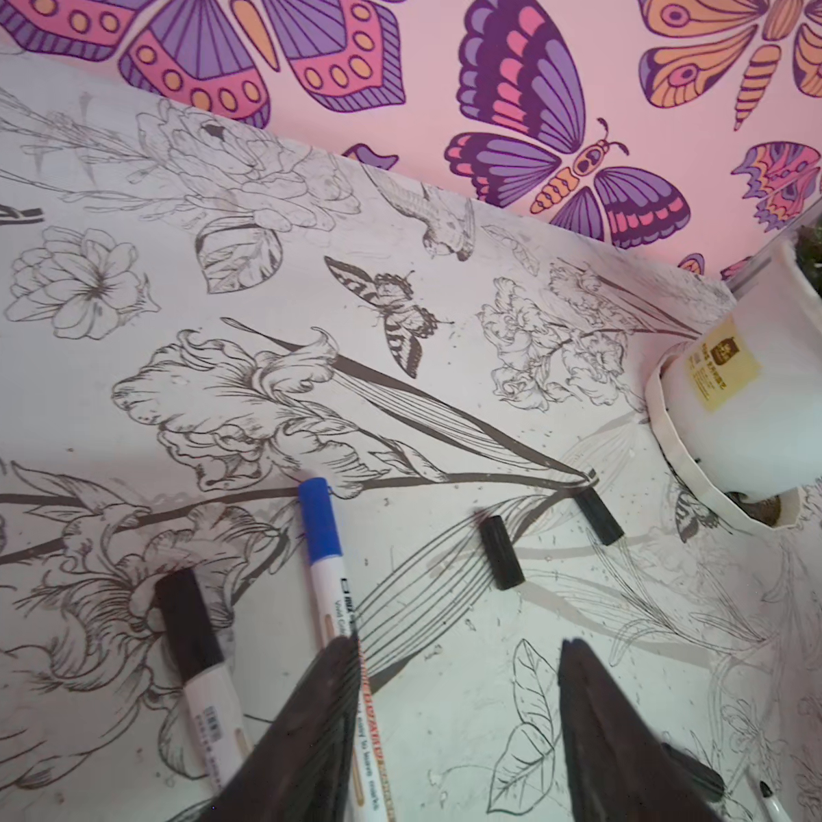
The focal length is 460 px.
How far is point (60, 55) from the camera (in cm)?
29.2
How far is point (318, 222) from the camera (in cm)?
32.0
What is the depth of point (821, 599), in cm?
37.8
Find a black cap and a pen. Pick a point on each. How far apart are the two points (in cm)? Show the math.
Black cap: at (194, 646), depth: about 15.8 cm
Pen: at (368, 797), depth: about 15.4 cm
Gap in the image plane: about 7.5 cm
Depth gap = 15.8 - 15.4 = 0.4 cm
Straight-line distance = sqrt(gap in the image plane^2 + depth gap^2) = sqrt(7.5^2 + 0.4^2) = 7.5 cm
